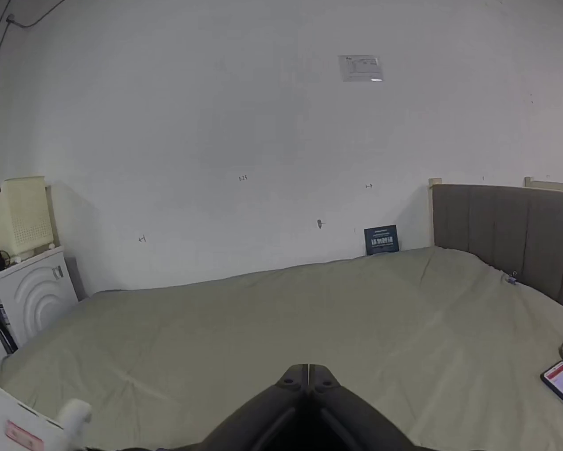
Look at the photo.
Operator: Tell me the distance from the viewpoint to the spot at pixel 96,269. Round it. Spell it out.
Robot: Fifty-two inches.
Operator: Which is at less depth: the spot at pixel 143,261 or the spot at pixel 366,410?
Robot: The spot at pixel 366,410.
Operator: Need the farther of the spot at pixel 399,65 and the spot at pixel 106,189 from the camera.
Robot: The spot at pixel 106,189.
